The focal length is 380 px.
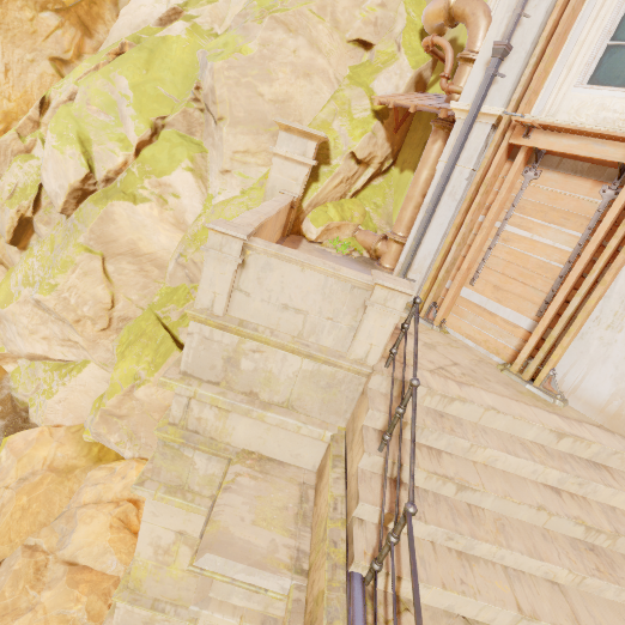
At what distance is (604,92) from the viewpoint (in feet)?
19.1

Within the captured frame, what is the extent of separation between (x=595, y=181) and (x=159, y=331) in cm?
1012

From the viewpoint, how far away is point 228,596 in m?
4.55

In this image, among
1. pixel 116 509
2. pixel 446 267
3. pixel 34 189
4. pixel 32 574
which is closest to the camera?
pixel 446 267

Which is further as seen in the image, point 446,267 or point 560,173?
point 446,267

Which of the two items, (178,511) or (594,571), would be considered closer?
(594,571)

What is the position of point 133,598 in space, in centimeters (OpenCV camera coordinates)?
(-329, 522, 679)

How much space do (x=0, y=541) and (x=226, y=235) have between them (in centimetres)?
1004

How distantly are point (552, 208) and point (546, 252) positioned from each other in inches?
25.6

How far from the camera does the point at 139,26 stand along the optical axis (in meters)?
12.4

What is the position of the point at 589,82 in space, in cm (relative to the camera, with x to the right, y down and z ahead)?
(419, -350, 608)

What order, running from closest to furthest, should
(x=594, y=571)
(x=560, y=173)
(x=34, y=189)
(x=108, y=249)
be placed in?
(x=594, y=571), (x=560, y=173), (x=108, y=249), (x=34, y=189)

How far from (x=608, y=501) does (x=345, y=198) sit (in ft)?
29.0

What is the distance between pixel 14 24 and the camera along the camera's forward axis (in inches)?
448

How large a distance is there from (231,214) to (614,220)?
28.2ft

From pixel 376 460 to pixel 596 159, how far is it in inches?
207

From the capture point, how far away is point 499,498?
13.7ft

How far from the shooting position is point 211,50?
424 inches

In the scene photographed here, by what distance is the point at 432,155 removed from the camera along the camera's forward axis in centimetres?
949

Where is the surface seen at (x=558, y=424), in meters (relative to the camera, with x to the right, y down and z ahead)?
(3.16, 1.45, 5.08)

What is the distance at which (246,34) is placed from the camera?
10.4m

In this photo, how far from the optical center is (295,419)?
5.14 metres

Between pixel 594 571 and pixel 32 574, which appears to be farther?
pixel 32 574
